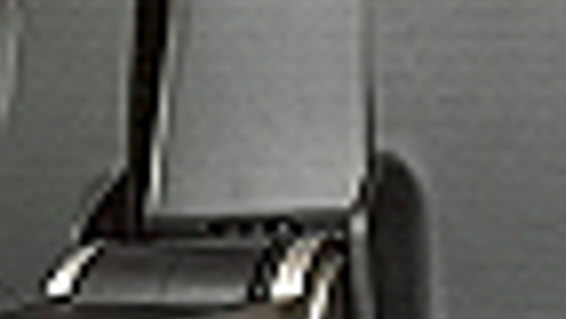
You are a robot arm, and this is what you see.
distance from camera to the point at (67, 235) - 54.2 centimetres.
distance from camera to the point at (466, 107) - 41.3 centimetres.
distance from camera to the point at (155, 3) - 56.4 centimetres.
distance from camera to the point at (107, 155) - 53.8 centimetres.
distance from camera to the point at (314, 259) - 36.9 centimetres.
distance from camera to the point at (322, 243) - 37.8 centimetres.
